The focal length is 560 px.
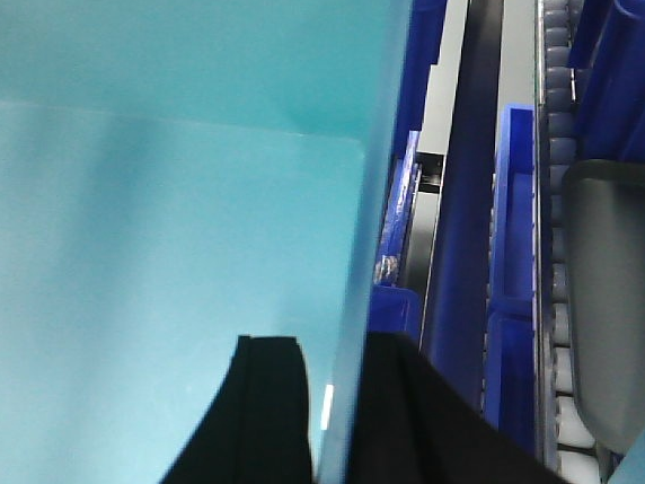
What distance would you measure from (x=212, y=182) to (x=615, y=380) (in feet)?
1.058

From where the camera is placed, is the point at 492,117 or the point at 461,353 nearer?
the point at 461,353

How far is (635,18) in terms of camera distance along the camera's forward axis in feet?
1.186

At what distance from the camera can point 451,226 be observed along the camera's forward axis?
45.8 cm

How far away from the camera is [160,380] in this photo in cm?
20.9

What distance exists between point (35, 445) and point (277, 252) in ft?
0.373

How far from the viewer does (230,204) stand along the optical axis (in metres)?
0.225

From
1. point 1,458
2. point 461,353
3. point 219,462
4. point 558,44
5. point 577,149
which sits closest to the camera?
point 219,462

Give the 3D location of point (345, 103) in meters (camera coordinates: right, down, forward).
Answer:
(0.010, -0.063, 0.251)

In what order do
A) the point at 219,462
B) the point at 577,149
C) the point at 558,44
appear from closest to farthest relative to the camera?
the point at 219,462
the point at 577,149
the point at 558,44

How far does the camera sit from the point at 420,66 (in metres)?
0.460

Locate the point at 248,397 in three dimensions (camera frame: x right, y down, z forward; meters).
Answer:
(-0.012, 0.026, 0.093)

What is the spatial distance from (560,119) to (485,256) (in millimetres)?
201

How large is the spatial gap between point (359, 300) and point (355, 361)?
12mm

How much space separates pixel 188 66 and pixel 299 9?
7.0 centimetres

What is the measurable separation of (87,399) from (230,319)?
59 millimetres

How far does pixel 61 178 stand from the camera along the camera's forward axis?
22.9cm

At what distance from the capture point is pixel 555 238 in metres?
0.471

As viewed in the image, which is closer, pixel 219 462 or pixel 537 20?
pixel 219 462

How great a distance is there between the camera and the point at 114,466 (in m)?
0.210

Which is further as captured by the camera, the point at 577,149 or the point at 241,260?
the point at 577,149

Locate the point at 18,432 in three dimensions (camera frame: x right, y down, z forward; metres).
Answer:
(-0.112, 0.070, 0.210)

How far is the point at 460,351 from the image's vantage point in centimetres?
39.9
